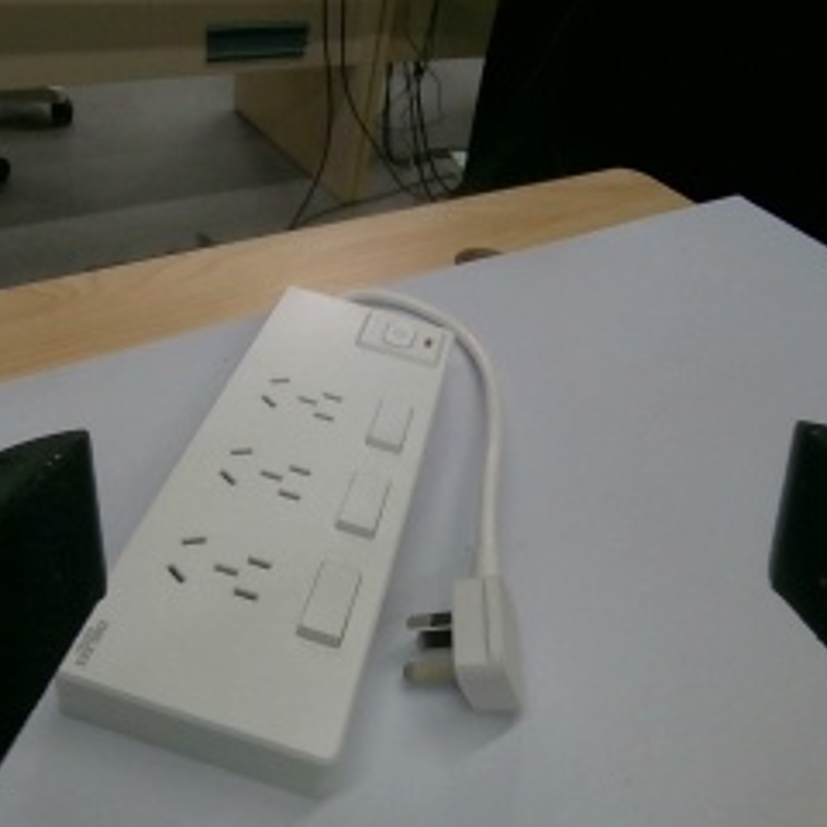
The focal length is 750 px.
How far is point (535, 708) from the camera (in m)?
0.253
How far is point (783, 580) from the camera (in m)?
0.093
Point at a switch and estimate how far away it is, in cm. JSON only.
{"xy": [335, 587], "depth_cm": 24.3}
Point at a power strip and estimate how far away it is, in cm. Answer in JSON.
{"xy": [215, 663], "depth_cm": 22.0}
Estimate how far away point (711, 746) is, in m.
0.252
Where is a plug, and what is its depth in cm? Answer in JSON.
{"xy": [466, 632], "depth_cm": 23.2}
